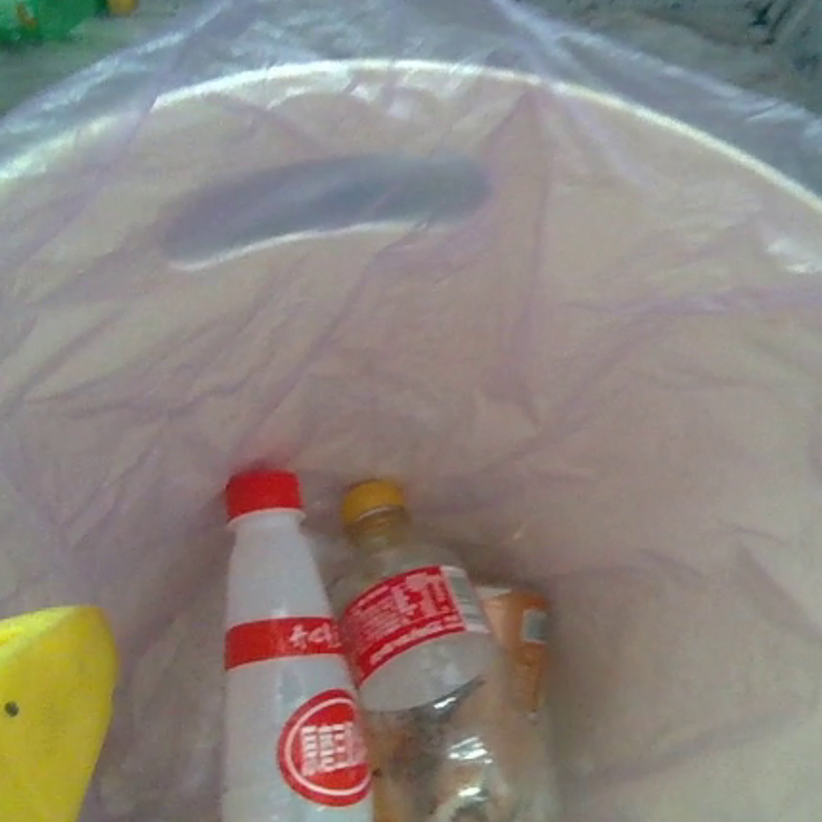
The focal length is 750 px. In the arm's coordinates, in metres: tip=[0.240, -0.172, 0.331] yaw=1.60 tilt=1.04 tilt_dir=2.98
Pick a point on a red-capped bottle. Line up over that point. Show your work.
Red-capped bottle: at (292, 686)
Where the gripper would land: (314, 767)
Offset right in the image ≈ -0.010 m
Offset up in the image ≈ 0.025 m
Image right, in the arm's axes = (cos(yaw), sin(yaw)) = (cos(1.60), sin(1.60)) = (-0.029, 1.000)
Image up, in the arm's axes = (-sin(yaw), cos(yaw)) = (-1.000, -0.029)
Move = offset right × image right + offset up × image up = -0.010 × (-0.029, 1.000) + 0.025 × (-1.000, -0.029) = (-0.025, -0.011) m
Goal = tip + move = (0.240, -0.172) + (-0.025, -0.011) = (0.215, -0.183) m
Distance to move = √((-0.025)² + (-0.011)²) = 0.027 m
Lined up before the move (within 0.02 m)? 0.027 ≥ 0.02, so no
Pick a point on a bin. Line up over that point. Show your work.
Bin: at (719, 324)
Where the gripper would land: (314, 767)
Offset right in the image ≈ 0.089 m
Offset up in the image ≈ 0.106 m
Image right, in the arm's axes = (cos(yaw), sin(yaw)) = (cos(1.60), sin(1.60)) = (-0.029, 1.000)
Image up, in the arm's axes = (-sin(yaw), cos(yaw)) = (-1.000, -0.029)
Move = offset right × image right + offset up × image up = 0.089 × (-0.029, 1.000) + 0.106 × (-1.000, -0.029) = (-0.109, 0.086) m
Goal = tip + move = (0.240, -0.172) + (-0.109, 0.086) = (0.131, -0.086) m
Distance to move = √((-0.109)² + 0.086²) = 0.139 m
Lined up before the move (within 0.02 m)? 0.139 ≥ 0.02, so no
